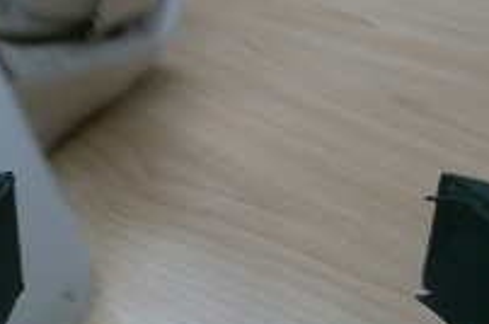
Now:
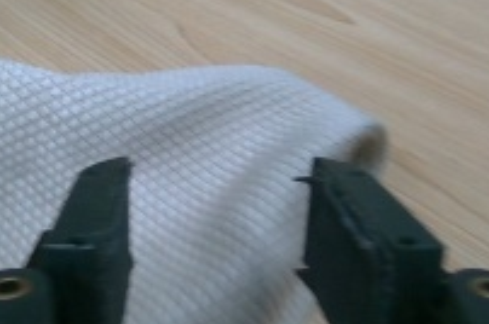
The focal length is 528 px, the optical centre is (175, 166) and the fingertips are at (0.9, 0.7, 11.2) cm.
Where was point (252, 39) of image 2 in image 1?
[301, 45]
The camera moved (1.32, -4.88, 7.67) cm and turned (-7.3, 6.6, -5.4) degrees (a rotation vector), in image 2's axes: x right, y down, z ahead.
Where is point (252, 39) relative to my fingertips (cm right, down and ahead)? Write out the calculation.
In image 1: (301, 45)
Lens distortion: small
Without the rotation = (301, 45) rotated by (7.3, -6.6, 5.4) degrees = (256, -15)
Shift in y = -15 - 39 = -54 px
Pixels from centre = -15 - 166 = -181 px
Depth = (focal length · move down - pixels from centre · move ahead) / shift = (528 · (-4.88) - (-181) · 7.67) / (-54) = (-2576.64 - (-1388.27)) / (-54) = -1188.37 / (-54) = 22.0 cm
Right of the camera = (x - centre x) · depth / focal length = (252 - 175) · 22.0 / 528 = 3.2 cm
Down from the camera = (y - centre y) · depth / focal length = (39 - 166) · 22.0 / 528 = -5.3 cm
Offset = (right, down, depth) - fingertips = (3.2, -5.3, 22.0) - (0.9, 0.7, 11.2) = (2.3, -6.0, 10.8) cm
Is that point where the fingertips would close? no
